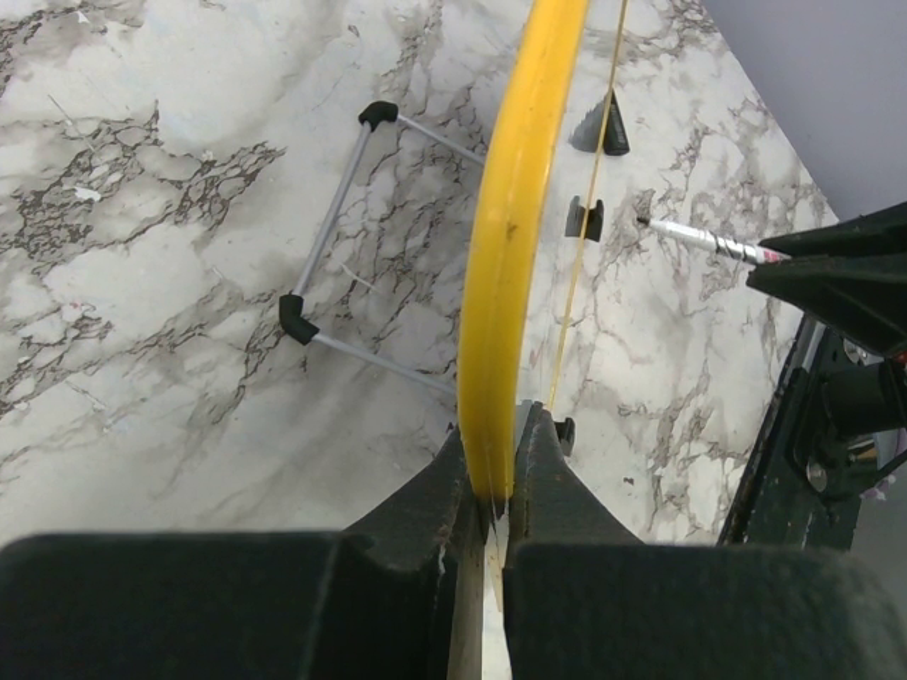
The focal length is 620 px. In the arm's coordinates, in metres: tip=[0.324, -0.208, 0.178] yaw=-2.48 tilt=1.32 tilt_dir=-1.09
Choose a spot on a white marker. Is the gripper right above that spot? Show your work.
White marker: at (696, 237)
Going straight down, the gripper lands at: (297, 503)
Gap right in the image: about 0.147 m
Gap up in the image: about 0.132 m
Image right, in the arm's axes = (cos(yaw), sin(yaw)) = (cos(-2.48), sin(-2.48)) = (-0.789, -0.614)
Image up, in the arm's axes = (-sin(yaw), cos(yaw)) = (0.614, -0.789)
Move = gap right * image right + gap up * image up = 0.147 * (-0.789, -0.614) + 0.132 * (0.614, -0.789) = (-0.035, -0.194) m
Target = tip + move = (0.324, -0.208) + (-0.035, -0.194) = (0.289, -0.402) m
Length of the move = sqrt((-0.035)^2 + (-0.194)^2) = 0.197 m
Lined up (within 0.02 m)? 0.197 >= 0.02, so no
